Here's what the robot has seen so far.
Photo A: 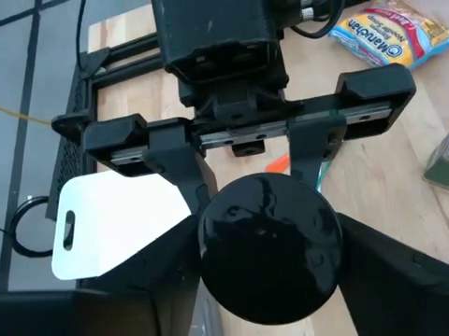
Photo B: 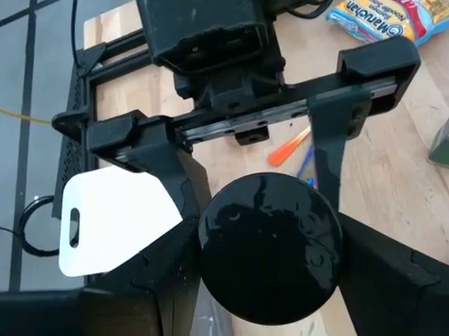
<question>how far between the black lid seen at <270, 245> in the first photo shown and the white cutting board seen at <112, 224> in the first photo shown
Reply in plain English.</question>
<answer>The actual distance between the black lid seen at <270, 245> in the first photo shown and the white cutting board seen at <112, 224> in the first photo shown is close to 0.394 m.</answer>
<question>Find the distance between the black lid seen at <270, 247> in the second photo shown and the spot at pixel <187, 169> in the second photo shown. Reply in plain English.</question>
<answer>The black lid seen at <270, 247> in the second photo shown and the spot at pixel <187, 169> in the second photo shown sit about 0.093 m from each other.</answer>
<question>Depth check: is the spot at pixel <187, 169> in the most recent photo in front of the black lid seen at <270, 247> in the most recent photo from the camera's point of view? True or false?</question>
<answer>False</answer>
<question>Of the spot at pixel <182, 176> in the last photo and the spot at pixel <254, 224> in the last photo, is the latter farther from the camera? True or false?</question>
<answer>False</answer>
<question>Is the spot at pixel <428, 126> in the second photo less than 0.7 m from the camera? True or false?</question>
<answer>True</answer>
